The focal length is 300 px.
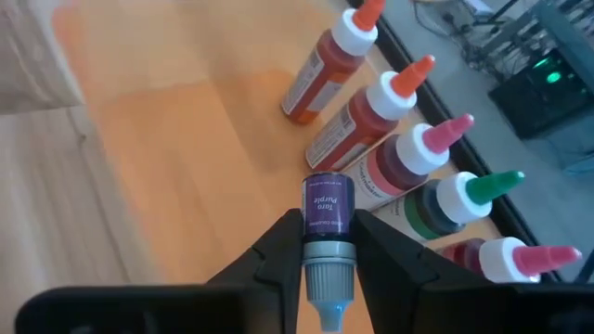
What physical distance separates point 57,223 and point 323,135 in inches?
6.70

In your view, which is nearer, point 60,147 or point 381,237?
point 381,237

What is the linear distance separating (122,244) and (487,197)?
20.2 centimetres

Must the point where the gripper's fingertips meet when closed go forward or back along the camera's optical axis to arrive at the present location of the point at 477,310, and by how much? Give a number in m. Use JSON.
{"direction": "back", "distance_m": 0.067}

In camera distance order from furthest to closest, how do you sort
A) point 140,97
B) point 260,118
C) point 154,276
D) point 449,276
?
point 260,118, point 140,97, point 154,276, point 449,276

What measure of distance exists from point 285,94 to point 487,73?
2.796 m

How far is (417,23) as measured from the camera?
2.328m

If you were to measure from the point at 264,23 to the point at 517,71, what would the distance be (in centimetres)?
265.2

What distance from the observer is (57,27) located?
0.208m

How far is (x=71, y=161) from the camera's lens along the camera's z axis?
0.177 m

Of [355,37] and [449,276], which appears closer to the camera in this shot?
[449,276]

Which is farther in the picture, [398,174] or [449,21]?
[449,21]

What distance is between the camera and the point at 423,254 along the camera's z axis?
0.070 meters

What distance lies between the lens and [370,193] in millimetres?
195

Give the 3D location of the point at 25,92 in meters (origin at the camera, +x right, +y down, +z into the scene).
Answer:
(-0.166, -0.046, 0.182)

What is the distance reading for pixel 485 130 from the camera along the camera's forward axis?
204.2 centimetres

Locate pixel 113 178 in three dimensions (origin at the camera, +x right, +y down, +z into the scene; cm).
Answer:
(-11.2, 0.6, 18.3)

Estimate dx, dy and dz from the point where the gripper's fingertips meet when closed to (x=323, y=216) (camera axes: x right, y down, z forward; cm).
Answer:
(-0.2, -0.3, -1.3)

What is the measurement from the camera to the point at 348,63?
20.4 centimetres

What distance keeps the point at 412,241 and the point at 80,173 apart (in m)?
0.187

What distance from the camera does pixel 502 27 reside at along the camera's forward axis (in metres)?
2.542

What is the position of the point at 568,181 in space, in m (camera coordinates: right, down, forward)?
(2.025, 0.097, 2.231)

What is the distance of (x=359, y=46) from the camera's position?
7.69 inches

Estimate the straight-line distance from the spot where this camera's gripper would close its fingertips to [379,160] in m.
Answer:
0.087

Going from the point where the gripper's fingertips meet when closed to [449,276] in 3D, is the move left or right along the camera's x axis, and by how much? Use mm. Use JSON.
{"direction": "right", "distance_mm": 20}

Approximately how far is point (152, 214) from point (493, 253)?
19.6 cm

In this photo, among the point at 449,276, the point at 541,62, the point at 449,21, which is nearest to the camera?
the point at 449,276
